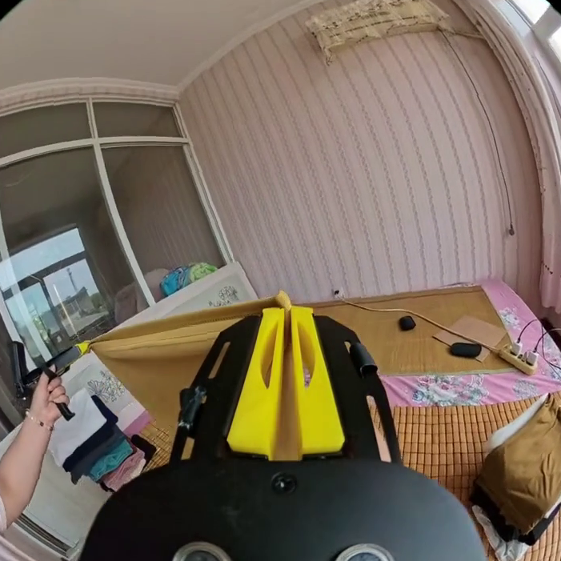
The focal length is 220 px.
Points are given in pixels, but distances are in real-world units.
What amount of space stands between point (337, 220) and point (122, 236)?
4.963 feet

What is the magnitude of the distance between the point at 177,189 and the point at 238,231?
0.724 m

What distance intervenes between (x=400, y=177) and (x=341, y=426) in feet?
5.234

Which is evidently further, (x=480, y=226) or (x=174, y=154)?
(x=174, y=154)

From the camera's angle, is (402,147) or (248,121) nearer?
(402,147)

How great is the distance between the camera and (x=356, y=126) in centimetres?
125.7

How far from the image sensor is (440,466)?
0.398 metres

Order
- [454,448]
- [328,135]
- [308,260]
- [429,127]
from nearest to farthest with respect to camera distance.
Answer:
[454,448] < [429,127] < [328,135] < [308,260]

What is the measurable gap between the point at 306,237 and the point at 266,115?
1.013 m

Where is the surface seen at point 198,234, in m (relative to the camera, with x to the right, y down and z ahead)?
(-0.783, -0.450, 2.077)

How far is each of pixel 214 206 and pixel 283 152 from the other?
0.819 meters

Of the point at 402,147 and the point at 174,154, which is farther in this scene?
the point at 174,154

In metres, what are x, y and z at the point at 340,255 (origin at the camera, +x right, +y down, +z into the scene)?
(0.452, -0.194, 1.664)

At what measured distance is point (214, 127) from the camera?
1698mm

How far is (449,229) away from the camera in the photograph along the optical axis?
4.002 ft

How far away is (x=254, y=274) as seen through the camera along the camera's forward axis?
6.845 ft

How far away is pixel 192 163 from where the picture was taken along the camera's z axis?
1.874 meters

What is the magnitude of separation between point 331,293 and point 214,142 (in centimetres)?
165.9

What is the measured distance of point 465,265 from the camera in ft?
4.050

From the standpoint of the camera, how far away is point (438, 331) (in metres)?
0.967

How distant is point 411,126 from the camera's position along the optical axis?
1101 mm

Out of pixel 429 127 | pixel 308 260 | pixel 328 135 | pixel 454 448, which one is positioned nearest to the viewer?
pixel 454 448

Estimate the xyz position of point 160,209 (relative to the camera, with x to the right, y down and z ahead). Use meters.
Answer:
(-1.065, -0.657, 1.812)
